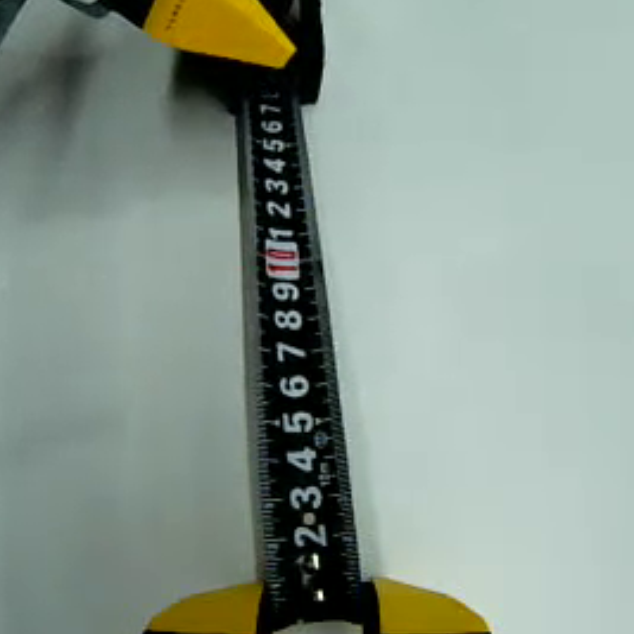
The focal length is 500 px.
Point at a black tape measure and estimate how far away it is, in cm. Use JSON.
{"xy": [309, 559], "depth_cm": 10.6}
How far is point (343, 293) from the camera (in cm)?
15.6
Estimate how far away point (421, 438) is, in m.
0.138
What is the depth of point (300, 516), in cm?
11.1
